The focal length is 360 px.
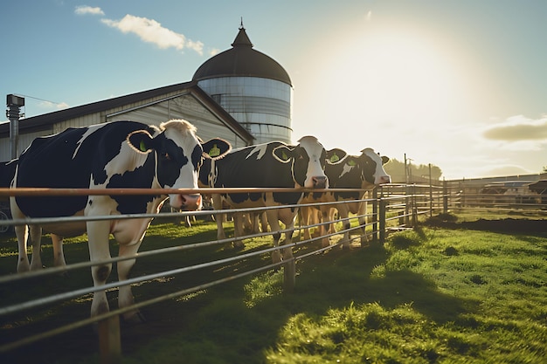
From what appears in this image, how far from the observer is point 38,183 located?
410 centimetres

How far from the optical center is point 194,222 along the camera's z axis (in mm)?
13008

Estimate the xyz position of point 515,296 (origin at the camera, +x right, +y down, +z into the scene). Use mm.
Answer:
(2781, 1313, 4184)

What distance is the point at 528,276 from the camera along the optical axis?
5.00 meters

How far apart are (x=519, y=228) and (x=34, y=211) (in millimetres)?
11492

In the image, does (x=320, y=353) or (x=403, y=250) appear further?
(x=403, y=250)

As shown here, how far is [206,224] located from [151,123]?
5011mm

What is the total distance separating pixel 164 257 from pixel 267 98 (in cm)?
1937

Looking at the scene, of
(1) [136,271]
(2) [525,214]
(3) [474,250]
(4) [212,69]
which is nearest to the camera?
(1) [136,271]

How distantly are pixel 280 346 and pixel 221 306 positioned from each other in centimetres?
87

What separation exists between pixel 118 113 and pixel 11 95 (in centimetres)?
341

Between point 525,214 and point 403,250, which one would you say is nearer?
point 403,250

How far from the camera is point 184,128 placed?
3543 millimetres

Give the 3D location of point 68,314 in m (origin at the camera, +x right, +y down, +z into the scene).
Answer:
(-2.06, 1.33, 3.66)

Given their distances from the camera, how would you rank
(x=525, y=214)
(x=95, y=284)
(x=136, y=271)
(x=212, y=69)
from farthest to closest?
(x=212, y=69)
(x=525, y=214)
(x=136, y=271)
(x=95, y=284)

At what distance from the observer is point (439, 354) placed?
277 cm

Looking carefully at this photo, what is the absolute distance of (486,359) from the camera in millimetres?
2678

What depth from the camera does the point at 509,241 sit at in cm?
790

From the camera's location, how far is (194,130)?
366cm

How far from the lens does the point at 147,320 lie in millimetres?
3402

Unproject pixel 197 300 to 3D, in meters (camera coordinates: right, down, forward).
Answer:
(-0.85, 1.33, 4.09)

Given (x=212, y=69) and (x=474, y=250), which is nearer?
(x=474, y=250)

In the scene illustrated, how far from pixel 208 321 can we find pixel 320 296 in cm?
146
